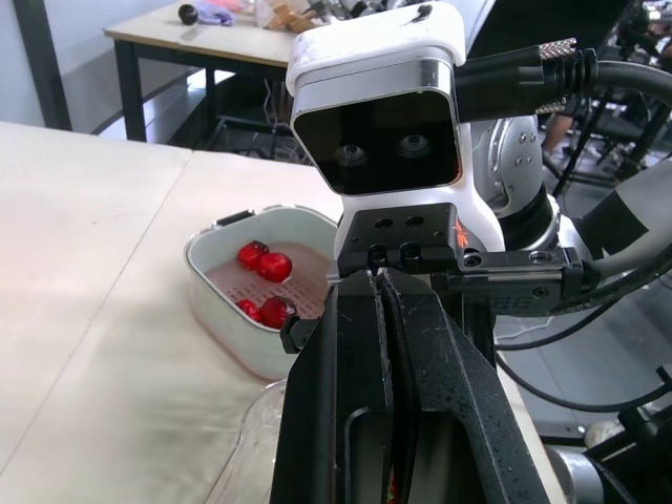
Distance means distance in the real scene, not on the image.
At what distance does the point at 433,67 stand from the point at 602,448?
0.53 m

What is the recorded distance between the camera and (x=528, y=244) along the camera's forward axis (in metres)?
0.26

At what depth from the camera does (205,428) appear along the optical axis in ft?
1.00

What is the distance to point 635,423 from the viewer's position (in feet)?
1.47

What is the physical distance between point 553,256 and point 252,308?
0.27 m

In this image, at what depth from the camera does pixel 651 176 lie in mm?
272

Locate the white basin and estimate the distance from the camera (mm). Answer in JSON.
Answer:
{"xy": [239, 332], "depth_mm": 317}

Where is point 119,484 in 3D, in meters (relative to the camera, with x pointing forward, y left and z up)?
(0.269, 0.145, -0.149)

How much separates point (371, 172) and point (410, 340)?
65 millimetres

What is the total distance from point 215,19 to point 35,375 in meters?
1.24

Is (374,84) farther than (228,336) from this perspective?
No

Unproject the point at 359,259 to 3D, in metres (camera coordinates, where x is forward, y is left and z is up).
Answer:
(0.131, -0.006, -0.001)

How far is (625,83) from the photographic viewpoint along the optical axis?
10.1 cm

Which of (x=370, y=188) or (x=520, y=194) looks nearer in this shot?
(x=370, y=188)

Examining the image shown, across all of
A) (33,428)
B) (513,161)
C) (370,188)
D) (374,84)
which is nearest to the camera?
(374,84)

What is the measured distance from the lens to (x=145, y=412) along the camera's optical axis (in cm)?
31.1

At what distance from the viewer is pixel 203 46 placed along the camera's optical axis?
1013mm

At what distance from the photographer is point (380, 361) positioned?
0.06 m
